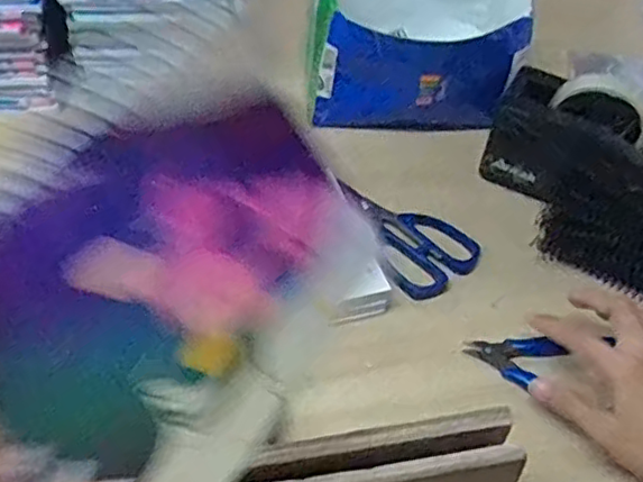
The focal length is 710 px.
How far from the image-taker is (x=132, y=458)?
0.241m

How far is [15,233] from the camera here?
19.2 centimetres

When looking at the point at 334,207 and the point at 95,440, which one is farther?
the point at 334,207

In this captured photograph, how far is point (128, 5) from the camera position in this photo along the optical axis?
66.8cm

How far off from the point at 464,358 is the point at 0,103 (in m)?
0.526

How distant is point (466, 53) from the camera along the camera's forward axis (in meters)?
0.674

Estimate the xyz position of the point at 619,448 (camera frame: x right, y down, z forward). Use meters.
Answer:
(0.195, 0.135, 0.483)

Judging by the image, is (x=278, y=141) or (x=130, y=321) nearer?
(x=130, y=321)

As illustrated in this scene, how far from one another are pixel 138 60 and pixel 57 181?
0.549 metres

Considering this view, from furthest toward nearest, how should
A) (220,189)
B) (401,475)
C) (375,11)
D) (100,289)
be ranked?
(375,11)
(401,475)
(220,189)
(100,289)

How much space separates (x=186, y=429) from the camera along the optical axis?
253mm

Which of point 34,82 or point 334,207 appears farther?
point 34,82

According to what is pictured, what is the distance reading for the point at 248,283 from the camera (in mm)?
255

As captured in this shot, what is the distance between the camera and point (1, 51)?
68.0 cm

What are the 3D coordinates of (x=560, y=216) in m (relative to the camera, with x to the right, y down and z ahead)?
(0.219, -0.023, 0.656)

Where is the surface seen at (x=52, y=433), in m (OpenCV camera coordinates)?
(-0.082, 0.058, 0.218)

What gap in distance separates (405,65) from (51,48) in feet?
1.156

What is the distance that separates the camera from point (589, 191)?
0.653 meters

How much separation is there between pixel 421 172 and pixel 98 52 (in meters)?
0.346

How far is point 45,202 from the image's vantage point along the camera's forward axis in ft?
0.638

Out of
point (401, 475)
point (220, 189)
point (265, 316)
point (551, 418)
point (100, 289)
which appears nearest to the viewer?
point (100, 289)

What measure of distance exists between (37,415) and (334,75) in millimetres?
537

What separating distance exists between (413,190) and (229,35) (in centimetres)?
24.4
